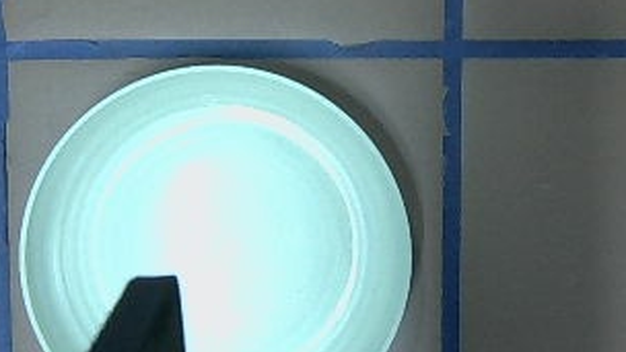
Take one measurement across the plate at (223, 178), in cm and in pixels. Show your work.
Actual span ≈ 19.9 cm
Edges: (51, 151), (385, 351)
Span in the image = √((385 − 51)² + (351 − 151)²) = 389 px
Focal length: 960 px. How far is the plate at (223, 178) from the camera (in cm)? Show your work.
Distance from the camera = focal length × actual span / span in the image = 960 × 19.9 / 389 = 49.1 cm
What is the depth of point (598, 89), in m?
0.513
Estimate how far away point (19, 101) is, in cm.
50.5
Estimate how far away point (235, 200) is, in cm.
50.4
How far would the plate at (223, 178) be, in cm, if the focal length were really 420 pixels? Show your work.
Distance from the camera = focal length × actual span / span in the image = 420 × 19.9 / 389 = 21.5 cm
